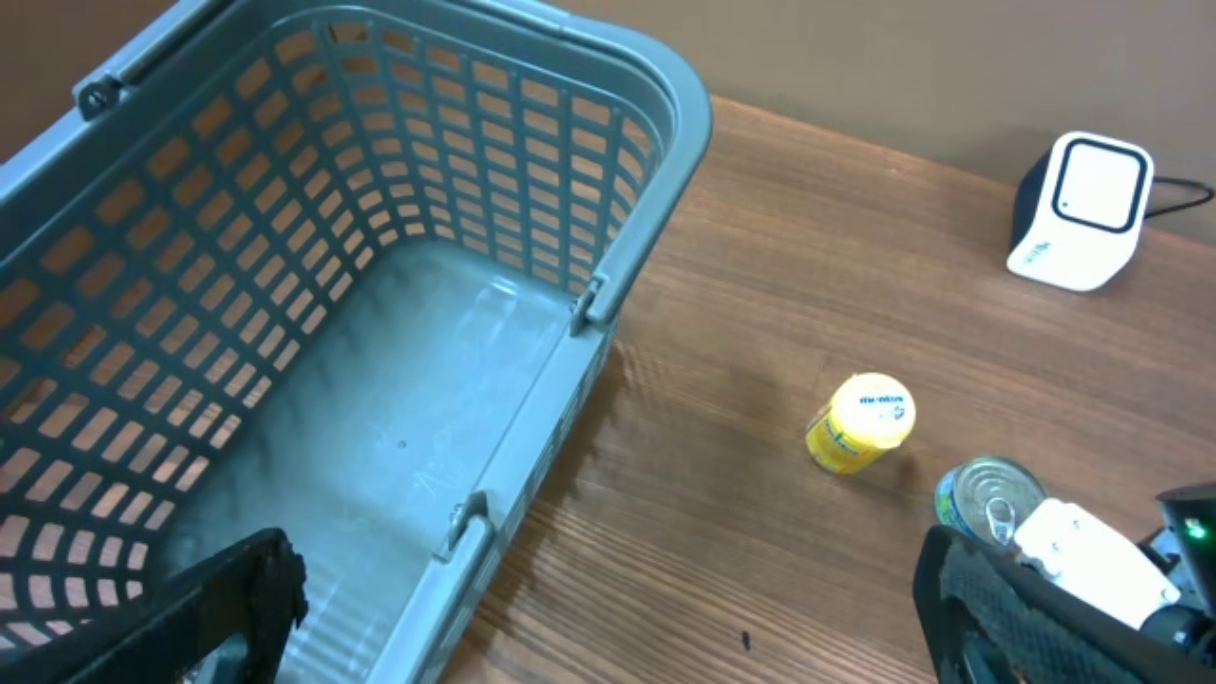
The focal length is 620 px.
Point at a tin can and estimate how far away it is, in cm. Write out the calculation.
Location: (863, 420)
Edge pixels: (833, 397), (886, 450)
Span in pixels = √((886 − 833)² + (450 − 397)²) = 75 px
Physical span ≈ 5.2 cm
Depth = focal length × physical span / span in pixels = 620 × 5.2 / 75 = 43.0 cm
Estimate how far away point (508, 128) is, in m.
0.415
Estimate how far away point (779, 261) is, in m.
0.614
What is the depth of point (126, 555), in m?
0.414
